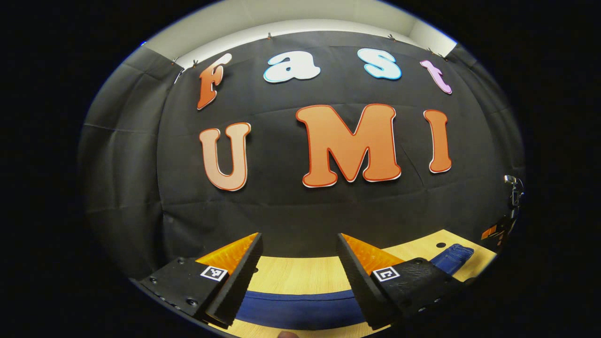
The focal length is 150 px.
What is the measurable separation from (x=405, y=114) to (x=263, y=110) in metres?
0.585

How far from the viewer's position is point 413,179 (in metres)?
0.486

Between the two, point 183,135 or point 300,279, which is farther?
point 183,135

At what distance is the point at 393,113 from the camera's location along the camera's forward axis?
1.516 feet

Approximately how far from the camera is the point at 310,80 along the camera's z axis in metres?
0.513

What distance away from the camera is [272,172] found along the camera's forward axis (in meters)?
0.565

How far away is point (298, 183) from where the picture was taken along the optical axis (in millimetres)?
553

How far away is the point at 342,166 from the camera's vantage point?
51.5cm

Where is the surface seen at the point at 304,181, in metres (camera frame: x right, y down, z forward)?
(0.019, 0.034, 0.544)

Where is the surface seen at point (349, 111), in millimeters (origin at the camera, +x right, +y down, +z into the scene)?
(185, -265, 496)

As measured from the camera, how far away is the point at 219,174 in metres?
0.583

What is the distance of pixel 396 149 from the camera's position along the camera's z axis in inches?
19.00

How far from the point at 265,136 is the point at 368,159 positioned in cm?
39.8

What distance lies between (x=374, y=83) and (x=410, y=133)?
27.8 cm

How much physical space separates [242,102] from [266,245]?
0.735 meters

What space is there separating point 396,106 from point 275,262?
946 millimetres

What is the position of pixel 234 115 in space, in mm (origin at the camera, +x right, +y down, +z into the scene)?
(-283, -285, 561)

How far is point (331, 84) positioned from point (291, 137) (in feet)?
1.002

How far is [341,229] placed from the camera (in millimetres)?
557

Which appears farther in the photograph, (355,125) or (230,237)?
(230,237)
